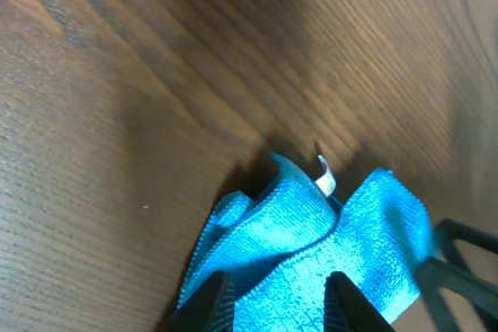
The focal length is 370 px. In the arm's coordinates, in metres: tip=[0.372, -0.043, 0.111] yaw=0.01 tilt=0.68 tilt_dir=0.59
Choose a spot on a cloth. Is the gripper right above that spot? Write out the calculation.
Cloth: pixel (278, 239)
Going straight down, the gripper lands at: (144, 201)
Offset right in the picture ≈ 0.062 m
Offset up in the picture ≈ -0.021 m
Picture right, in the arm's axes = (cos(yaw), sin(yaw)) = (cos(0.01), sin(0.01)) = (1.000, 0.010)
Picture up, in the arm's axes = (-sin(yaw), cos(yaw)) = (-0.010, 1.000)
Move = offset right × picture right + offset up × picture up = 0.062 × (1.000, 0.010) + (-0.021) × (-0.010, 1.000) = (0.062, -0.020) m
Goal = tip + move = (0.372, -0.043) + (0.062, -0.020) = (0.434, -0.063) m
Distance to move = √(0.062² + (-0.020)²) = 0.065 m
Lined up (within 0.02 m)? 0.065 ≥ 0.02, so no
